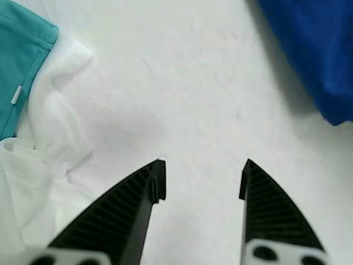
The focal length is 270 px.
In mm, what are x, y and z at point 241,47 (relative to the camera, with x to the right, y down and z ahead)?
(43, -57, 184)

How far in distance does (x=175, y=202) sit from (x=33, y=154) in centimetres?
11.4

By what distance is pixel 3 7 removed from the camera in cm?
16.9

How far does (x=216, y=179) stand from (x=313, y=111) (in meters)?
0.082

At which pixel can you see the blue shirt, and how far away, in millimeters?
(322, 46), 170 millimeters

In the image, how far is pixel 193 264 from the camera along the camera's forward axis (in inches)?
8.67

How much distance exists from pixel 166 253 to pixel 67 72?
15.9 cm

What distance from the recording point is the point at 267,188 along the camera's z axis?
11.0cm

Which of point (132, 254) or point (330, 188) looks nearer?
point (132, 254)

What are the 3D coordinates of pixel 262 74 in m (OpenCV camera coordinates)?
(0.059, -0.040, 0.186)

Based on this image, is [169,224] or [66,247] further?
[169,224]

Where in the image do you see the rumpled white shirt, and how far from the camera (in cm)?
(23, 184), 20.4 cm

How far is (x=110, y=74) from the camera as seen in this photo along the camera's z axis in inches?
7.74

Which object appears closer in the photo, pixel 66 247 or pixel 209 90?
pixel 66 247

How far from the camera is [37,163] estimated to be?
8.22 inches

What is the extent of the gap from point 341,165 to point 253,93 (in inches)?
3.13

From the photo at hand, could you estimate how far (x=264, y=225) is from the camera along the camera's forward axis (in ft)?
0.291

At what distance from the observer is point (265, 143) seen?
19.6cm

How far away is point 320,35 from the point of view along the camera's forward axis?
6.69 inches
